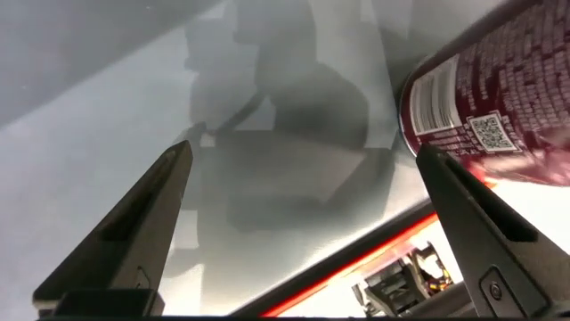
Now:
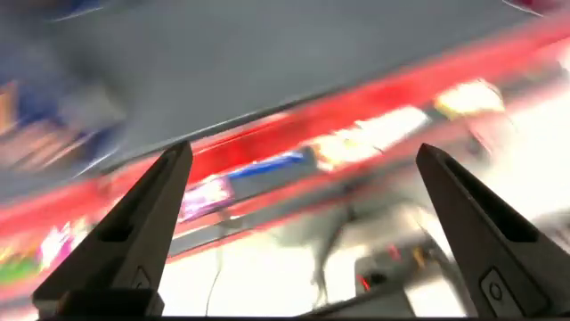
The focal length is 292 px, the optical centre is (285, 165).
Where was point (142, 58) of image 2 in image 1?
out of view
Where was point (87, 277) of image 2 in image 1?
on the gripper
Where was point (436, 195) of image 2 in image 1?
on the gripper
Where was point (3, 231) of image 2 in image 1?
out of view
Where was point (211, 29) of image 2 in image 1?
out of view
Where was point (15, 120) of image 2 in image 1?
out of view
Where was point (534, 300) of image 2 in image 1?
on the gripper
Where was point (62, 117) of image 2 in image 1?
out of view
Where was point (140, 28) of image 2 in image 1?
out of view
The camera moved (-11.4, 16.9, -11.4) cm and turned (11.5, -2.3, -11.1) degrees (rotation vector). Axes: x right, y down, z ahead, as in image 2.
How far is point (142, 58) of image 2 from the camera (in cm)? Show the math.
In image 1: out of view, so can't triangulate
Depth ≈ 25.6 cm
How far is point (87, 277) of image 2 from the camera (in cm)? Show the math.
In image 1: it moves with the camera, so can't triangulate
Depth ≈ 6.7 cm
